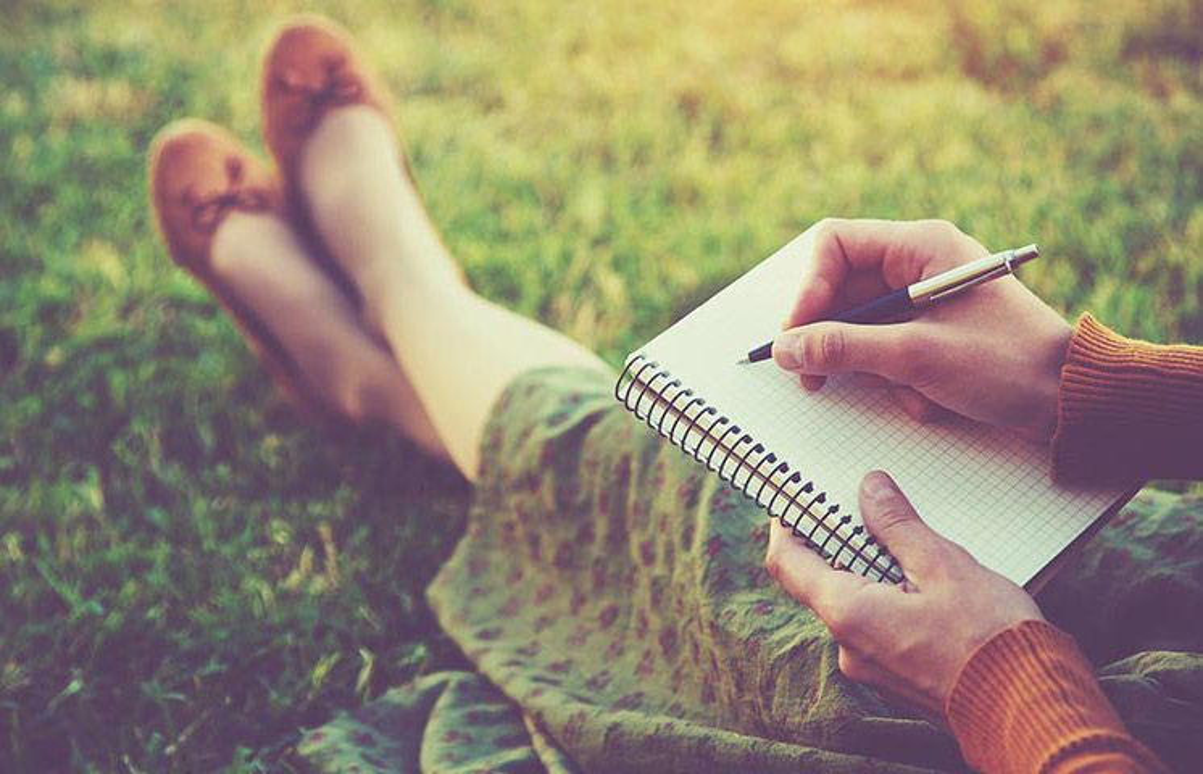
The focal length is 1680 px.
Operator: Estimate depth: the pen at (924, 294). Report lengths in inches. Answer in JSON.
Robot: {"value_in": 28.2}
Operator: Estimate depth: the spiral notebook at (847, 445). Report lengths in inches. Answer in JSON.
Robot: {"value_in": 28.1}
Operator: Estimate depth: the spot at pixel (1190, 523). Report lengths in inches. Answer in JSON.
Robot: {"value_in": 29.5}
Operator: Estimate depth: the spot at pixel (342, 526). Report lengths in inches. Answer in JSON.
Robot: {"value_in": 38.6}
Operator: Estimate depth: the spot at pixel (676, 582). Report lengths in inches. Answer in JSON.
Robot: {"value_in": 31.1}
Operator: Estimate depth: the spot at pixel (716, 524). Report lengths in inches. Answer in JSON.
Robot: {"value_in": 30.6}
